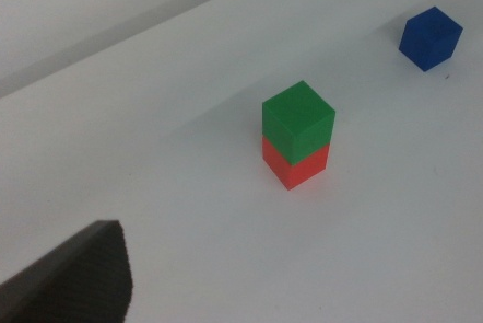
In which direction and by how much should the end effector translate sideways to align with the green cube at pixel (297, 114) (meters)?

left 0.005

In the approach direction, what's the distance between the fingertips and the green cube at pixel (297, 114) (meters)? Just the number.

0.325

